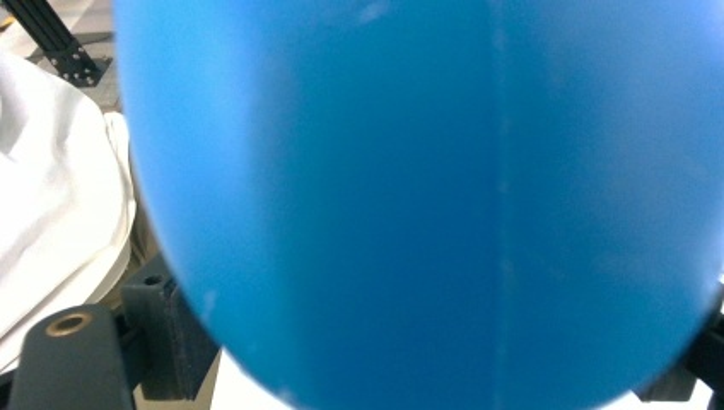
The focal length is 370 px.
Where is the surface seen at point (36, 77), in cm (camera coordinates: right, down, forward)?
(-27.0, -10.5, 30.6)

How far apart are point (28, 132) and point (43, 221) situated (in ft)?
0.237

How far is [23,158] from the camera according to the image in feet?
0.859

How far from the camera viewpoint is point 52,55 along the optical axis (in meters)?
1.311

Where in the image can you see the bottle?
(426, 197)

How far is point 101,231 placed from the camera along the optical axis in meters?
0.280

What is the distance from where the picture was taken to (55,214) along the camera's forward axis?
26.5 centimetres

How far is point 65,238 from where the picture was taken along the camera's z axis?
26.6 centimetres

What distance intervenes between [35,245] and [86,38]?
5.334 feet

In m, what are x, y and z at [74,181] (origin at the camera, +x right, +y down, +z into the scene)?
(-0.224, -0.017, 0.288)

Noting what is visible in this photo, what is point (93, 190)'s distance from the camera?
29.7 cm

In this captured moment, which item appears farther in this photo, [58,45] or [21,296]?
[58,45]

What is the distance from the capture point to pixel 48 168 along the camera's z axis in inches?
10.70

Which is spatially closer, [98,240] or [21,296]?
[21,296]

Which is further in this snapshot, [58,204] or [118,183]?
[118,183]

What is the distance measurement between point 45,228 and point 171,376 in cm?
26.3

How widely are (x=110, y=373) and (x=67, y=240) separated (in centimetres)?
27.6

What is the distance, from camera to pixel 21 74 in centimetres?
29.9
